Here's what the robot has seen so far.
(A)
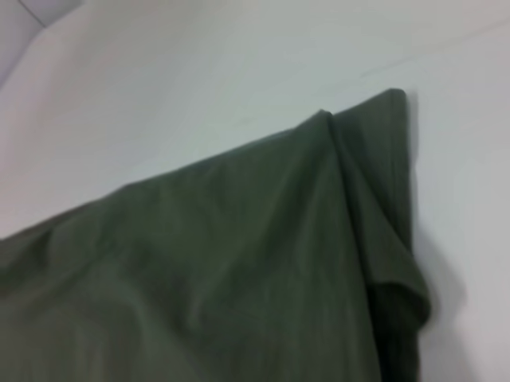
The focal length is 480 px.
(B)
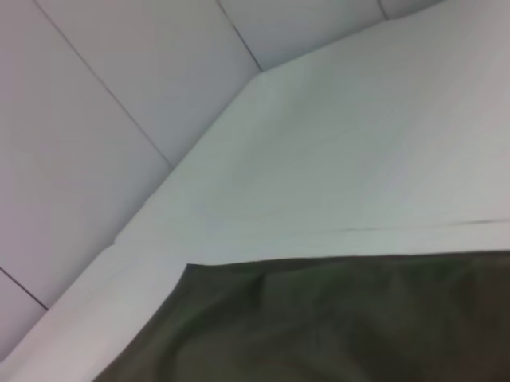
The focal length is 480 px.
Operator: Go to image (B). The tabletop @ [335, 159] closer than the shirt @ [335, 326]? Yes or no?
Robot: No.
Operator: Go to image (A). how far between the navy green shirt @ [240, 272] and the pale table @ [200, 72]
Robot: 11.5 inches.
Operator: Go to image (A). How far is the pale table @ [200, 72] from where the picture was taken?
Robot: 21.0 inches.
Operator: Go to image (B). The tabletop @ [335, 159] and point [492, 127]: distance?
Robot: 8.0 inches.
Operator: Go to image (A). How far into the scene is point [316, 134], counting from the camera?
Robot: 13.3 inches.
